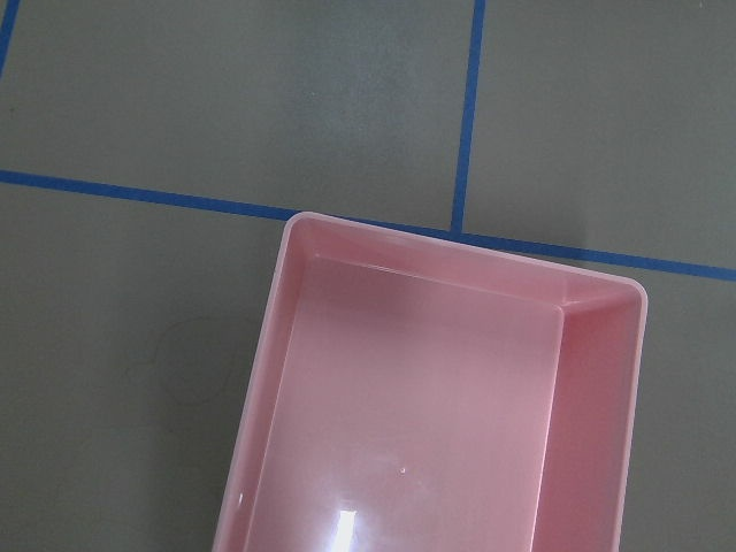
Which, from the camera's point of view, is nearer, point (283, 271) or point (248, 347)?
point (283, 271)

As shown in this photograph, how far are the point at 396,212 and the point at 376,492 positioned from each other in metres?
0.230

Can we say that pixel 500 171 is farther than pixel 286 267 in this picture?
Yes

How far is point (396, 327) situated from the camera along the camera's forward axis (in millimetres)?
442

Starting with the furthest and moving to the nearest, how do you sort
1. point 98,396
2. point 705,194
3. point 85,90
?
point 705,194, point 85,90, point 98,396

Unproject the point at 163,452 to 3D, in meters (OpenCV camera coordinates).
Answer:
(-0.162, 0.140, 0.418)

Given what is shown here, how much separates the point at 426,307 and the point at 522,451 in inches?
5.56

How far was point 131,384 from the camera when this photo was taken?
423 mm

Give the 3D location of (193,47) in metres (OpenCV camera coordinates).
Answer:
(-0.153, -0.197, 0.463)

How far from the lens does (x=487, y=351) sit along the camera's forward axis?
17.51 inches

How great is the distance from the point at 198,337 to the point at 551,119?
0.361 meters

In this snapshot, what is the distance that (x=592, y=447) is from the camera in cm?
37.6

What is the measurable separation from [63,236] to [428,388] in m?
0.323

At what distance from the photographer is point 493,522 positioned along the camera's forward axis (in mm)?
426

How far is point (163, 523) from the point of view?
0.411 m

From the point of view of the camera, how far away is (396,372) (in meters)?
0.437

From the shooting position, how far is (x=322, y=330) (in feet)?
1.433

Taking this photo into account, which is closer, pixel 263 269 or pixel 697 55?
pixel 263 269

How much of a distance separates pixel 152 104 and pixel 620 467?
0.453 metres

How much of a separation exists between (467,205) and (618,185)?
139mm

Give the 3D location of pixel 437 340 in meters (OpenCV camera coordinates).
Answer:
(0.057, 0.056, 0.443)

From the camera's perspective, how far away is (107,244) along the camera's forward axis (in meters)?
0.436

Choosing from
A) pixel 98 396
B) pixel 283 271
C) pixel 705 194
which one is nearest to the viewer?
pixel 283 271
